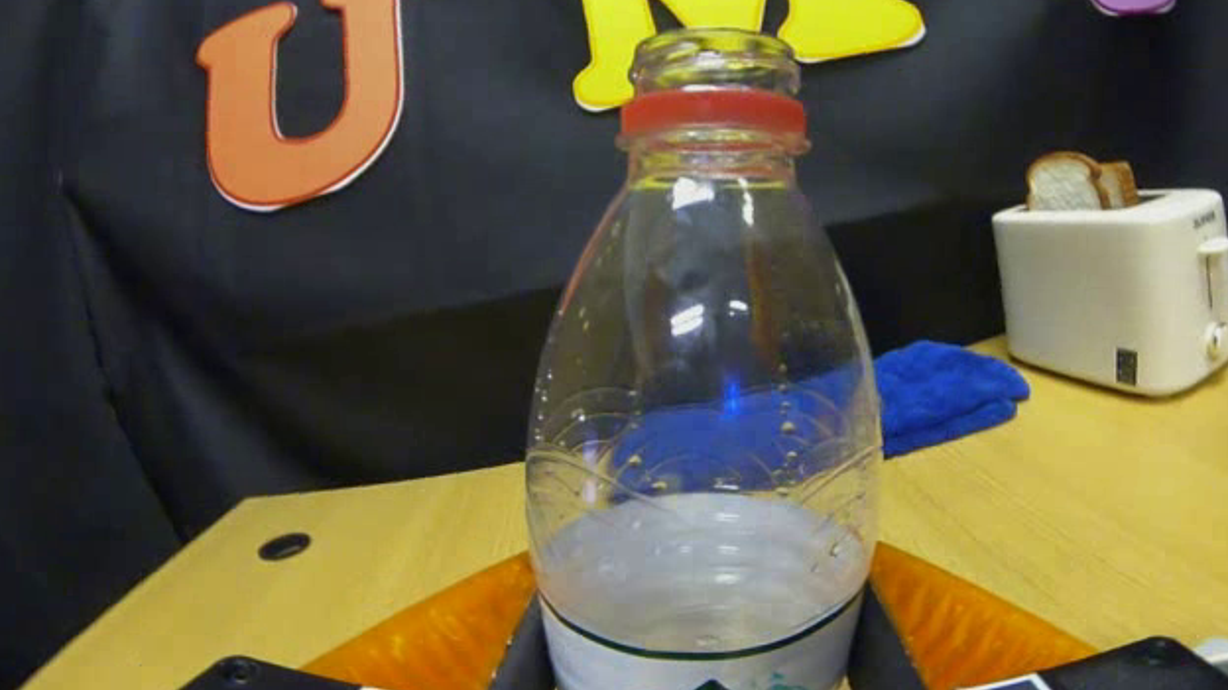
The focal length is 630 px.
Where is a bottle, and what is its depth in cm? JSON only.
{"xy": [703, 437], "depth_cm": 8.2}
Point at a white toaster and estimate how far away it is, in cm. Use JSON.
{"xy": [1114, 276], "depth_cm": 38.2}
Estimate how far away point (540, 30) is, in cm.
51.0
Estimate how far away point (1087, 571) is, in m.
0.229
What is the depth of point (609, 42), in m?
0.510
